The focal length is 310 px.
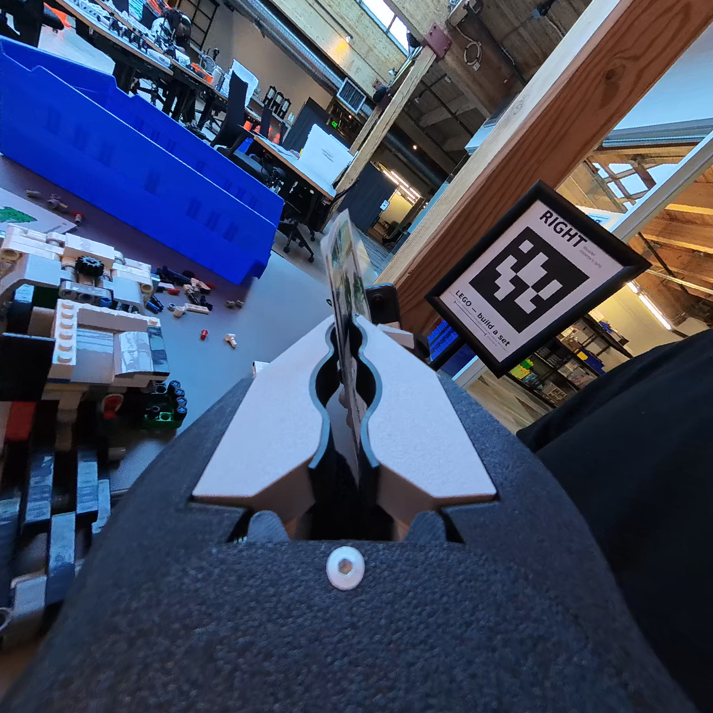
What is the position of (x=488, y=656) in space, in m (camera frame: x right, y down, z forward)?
(0.017, 0.040, 0.042)

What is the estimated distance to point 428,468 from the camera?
2.77 inches

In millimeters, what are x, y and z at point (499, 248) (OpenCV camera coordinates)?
(296, -223, 647)

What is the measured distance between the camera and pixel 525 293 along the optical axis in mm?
629

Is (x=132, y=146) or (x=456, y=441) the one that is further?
(x=132, y=146)

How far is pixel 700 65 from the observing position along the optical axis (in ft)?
6.724

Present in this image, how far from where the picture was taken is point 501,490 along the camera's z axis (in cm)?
6.6

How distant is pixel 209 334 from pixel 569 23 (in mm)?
5001

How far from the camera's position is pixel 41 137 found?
309mm

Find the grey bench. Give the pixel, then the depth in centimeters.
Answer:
(281, 320), 43.7 centimeters

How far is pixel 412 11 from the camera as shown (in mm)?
3908

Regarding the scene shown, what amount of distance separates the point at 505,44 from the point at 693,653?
19.592 feet

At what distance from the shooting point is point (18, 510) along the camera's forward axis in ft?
0.447

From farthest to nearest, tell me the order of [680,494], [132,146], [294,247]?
[294,247] → [132,146] → [680,494]

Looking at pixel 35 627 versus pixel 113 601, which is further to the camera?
pixel 35 627

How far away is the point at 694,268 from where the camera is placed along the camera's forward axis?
5.036 meters

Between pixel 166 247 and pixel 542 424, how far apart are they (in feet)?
1.700

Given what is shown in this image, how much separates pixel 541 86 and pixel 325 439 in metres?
0.968
